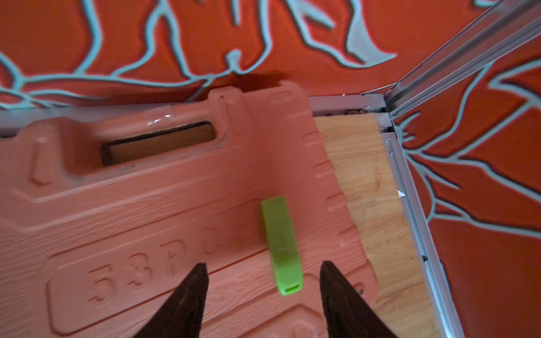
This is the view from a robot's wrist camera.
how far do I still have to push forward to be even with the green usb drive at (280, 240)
Around 32mm to go.
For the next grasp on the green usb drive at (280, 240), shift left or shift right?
Going by the photo, right.
